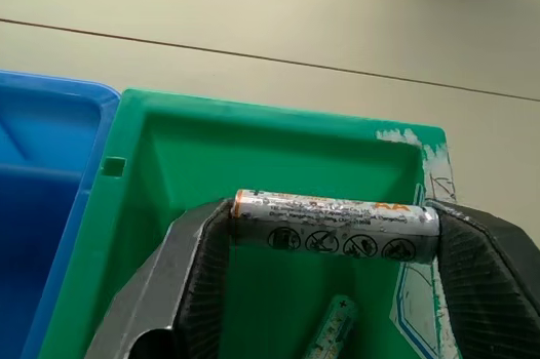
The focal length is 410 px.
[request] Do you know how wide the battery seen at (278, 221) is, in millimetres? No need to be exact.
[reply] 13 mm
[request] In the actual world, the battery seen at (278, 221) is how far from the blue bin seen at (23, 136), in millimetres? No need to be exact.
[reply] 135 mm
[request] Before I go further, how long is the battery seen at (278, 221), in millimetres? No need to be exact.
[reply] 48 mm
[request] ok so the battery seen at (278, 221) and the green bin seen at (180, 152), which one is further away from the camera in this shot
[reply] the green bin
